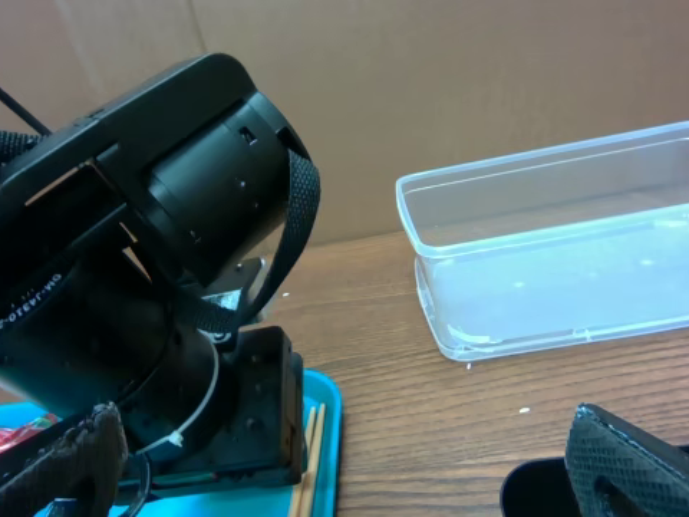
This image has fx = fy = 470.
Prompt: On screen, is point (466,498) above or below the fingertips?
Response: below

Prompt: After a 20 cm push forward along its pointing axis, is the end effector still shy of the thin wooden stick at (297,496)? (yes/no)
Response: no

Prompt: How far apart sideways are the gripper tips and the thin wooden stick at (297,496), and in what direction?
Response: 2.9 cm to the left

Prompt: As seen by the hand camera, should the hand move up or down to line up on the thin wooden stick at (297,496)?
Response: down

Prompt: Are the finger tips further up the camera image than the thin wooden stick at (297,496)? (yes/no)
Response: yes

